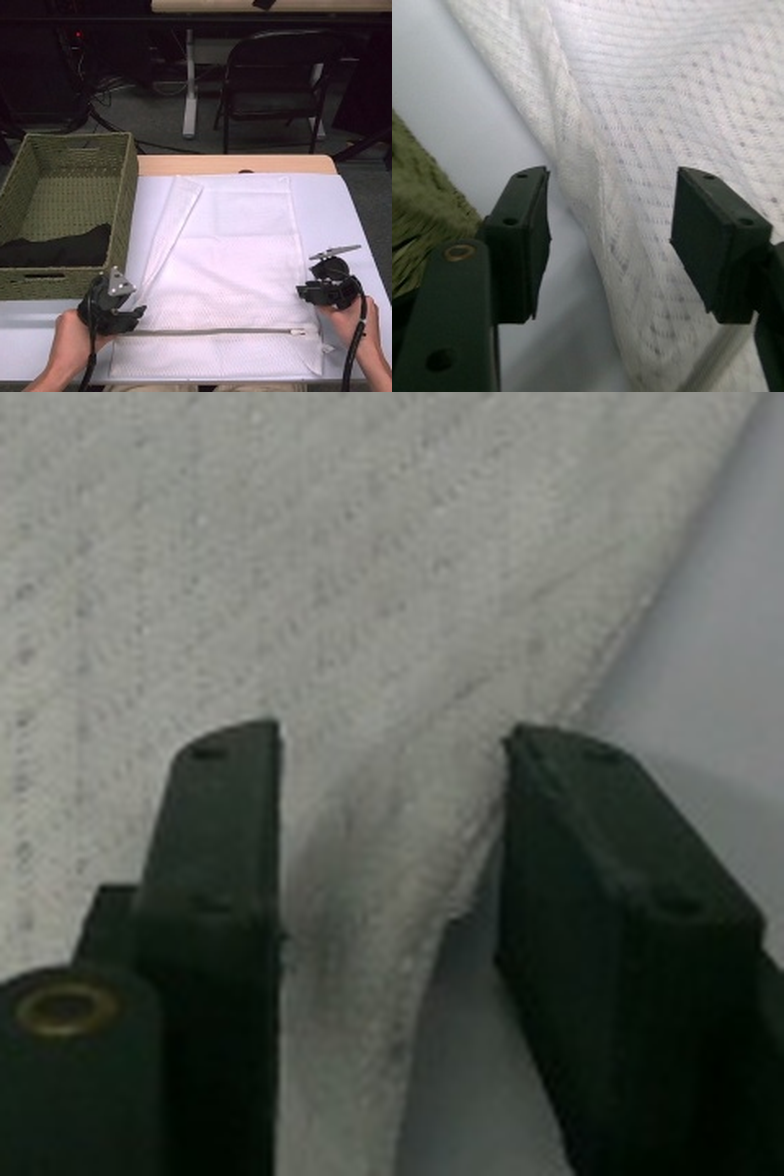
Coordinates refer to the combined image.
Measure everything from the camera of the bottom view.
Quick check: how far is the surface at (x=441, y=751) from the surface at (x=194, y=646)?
Roughly 0.037 m

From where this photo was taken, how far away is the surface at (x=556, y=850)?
Roughly 0.092 m

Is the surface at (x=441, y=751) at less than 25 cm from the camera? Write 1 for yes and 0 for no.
1

